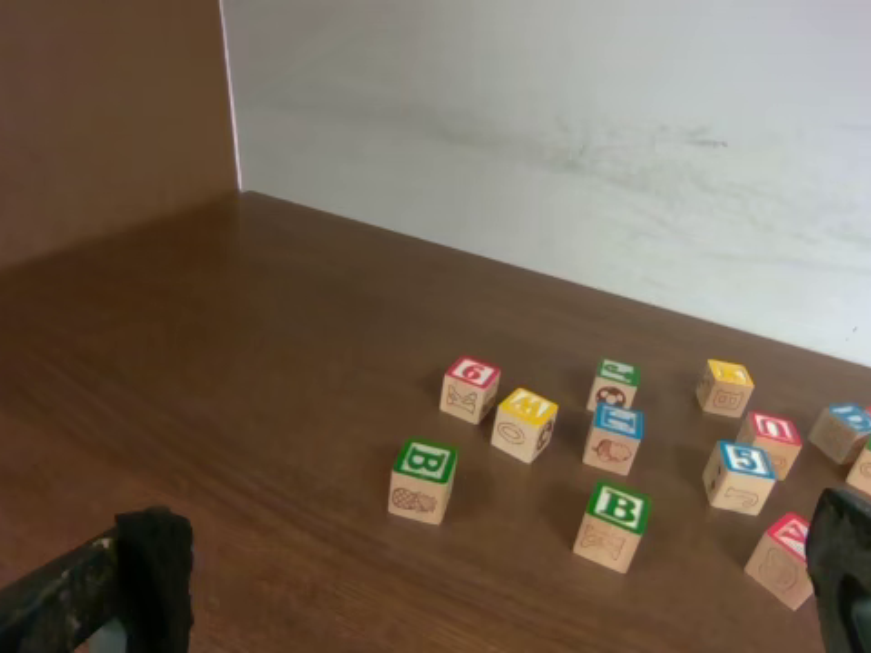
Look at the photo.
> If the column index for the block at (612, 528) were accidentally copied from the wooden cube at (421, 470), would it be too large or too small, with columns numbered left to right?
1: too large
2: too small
2: too small
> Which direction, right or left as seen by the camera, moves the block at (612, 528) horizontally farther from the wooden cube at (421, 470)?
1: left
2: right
2: right
